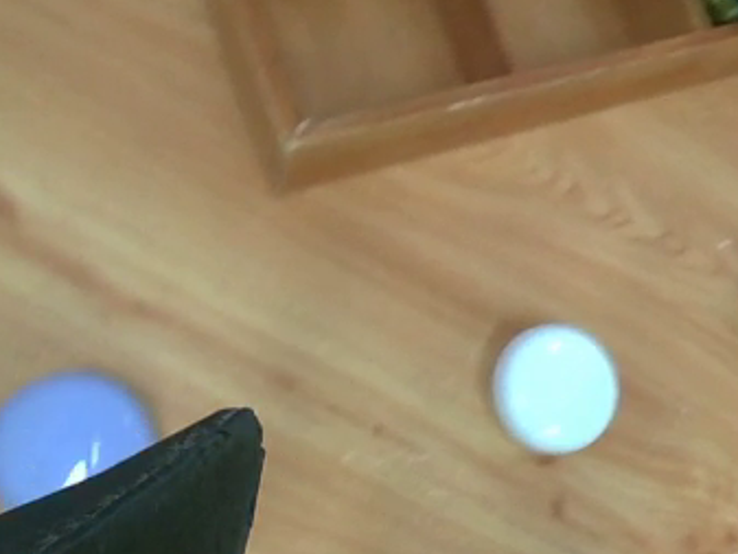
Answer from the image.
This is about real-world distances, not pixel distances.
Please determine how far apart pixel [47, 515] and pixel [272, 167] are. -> roughly 223 mm
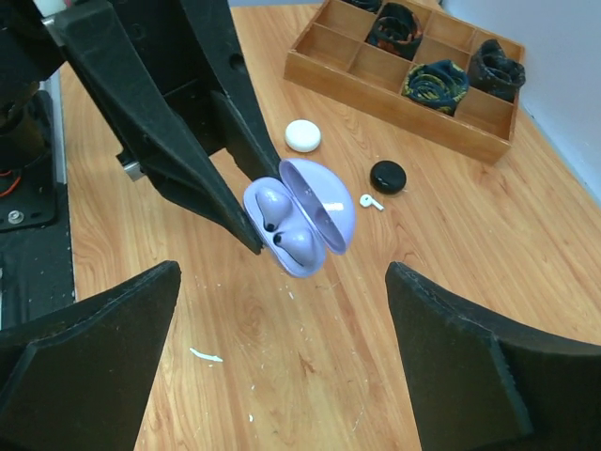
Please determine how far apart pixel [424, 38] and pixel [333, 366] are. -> roughly 528 mm
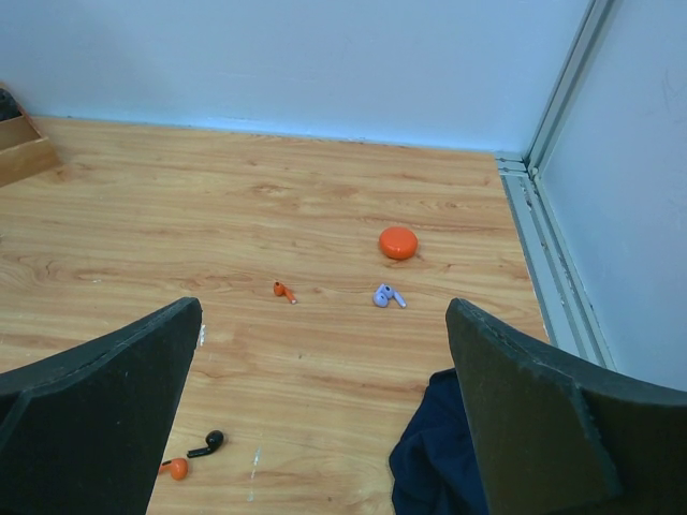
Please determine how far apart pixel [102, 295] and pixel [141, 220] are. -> roughly 129 mm
